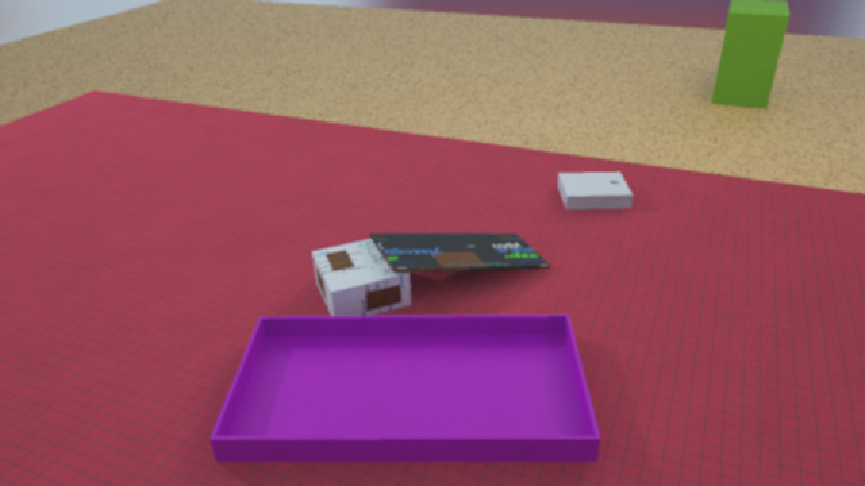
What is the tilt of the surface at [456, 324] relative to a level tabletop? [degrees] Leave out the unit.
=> 89
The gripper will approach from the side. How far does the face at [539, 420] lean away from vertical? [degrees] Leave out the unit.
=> 90
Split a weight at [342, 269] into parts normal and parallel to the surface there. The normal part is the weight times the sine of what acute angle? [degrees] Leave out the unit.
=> 90
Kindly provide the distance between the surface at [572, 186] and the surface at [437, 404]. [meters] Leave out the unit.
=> 0.379
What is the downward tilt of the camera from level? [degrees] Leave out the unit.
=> 31
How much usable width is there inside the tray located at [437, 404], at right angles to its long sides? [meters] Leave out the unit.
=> 0.135
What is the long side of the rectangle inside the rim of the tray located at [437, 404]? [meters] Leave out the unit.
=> 0.264
